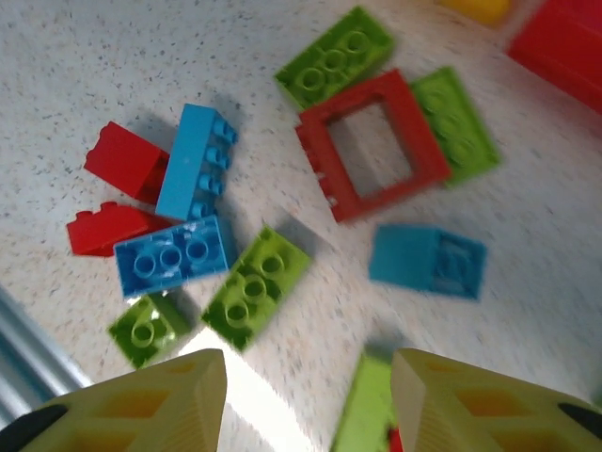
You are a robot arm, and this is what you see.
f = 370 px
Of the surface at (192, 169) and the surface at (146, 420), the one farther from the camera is the surface at (192, 169).
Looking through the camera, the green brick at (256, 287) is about 20.2 cm away.
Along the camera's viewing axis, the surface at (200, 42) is 24.1 cm out.
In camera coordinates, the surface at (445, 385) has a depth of 6.9 cm.
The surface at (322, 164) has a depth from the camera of 19.2 cm.
